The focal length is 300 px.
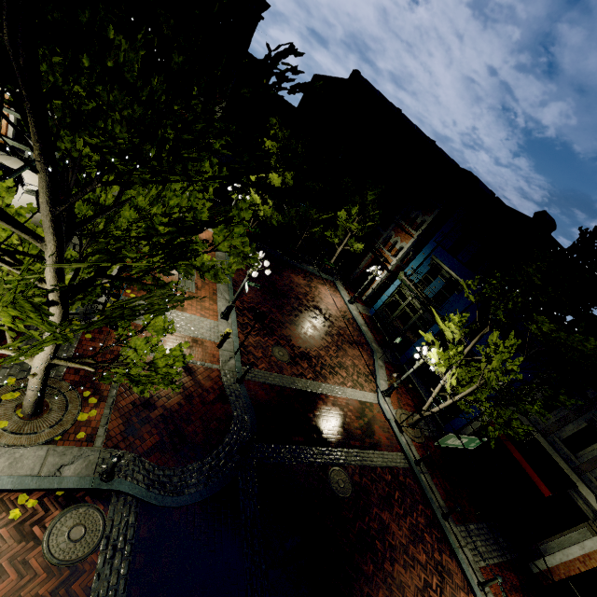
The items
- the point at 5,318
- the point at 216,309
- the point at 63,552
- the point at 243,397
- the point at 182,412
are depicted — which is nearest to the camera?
the point at 5,318

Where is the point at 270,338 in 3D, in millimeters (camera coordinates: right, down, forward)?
(-1378, 1921, 14461)

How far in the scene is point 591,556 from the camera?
10.9 m

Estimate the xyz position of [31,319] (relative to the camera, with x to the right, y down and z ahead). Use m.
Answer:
(-2.95, 0.23, 3.29)

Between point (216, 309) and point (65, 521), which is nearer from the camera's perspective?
point (65, 521)

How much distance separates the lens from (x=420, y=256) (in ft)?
70.7

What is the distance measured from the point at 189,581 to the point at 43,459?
4.10 metres

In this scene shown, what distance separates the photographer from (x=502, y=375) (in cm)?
1255

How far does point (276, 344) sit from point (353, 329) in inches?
299

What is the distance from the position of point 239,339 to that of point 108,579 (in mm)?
8336

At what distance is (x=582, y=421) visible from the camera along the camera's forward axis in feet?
40.8

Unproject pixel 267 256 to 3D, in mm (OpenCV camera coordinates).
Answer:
(-2290, -3110, 21875)

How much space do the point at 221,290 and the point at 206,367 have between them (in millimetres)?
5159

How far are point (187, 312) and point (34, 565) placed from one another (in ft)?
27.0

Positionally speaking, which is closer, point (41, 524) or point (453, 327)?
point (41, 524)

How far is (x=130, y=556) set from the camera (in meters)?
6.16

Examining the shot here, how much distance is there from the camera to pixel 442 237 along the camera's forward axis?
20438 millimetres

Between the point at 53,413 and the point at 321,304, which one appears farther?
the point at 321,304

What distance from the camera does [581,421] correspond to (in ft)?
40.8

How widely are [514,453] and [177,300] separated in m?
15.0

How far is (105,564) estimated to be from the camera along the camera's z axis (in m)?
5.89

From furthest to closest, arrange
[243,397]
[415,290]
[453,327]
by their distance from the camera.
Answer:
1. [415,290]
2. [453,327]
3. [243,397]

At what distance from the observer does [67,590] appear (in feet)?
17.7
